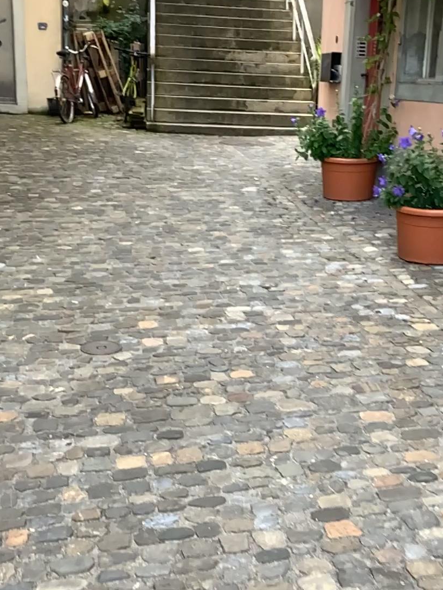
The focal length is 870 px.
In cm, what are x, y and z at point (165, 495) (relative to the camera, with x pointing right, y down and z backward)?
(-18, 65, -280)

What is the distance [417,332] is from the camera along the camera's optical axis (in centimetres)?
425

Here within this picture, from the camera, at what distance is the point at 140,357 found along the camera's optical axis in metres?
3.91

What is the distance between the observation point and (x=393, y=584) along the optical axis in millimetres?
2330

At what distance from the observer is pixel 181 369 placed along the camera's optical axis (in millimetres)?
3793

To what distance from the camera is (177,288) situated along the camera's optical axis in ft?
16.1

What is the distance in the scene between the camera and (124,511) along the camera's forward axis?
107 inches

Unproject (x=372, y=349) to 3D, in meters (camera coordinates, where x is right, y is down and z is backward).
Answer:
(0.71, 0.25, -4.04)

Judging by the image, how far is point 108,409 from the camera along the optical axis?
3.41 metres

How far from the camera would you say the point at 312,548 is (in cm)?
250

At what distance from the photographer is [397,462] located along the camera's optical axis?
2.99 meters

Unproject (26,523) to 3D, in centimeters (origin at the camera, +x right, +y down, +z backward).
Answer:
(-59, 70, -265)
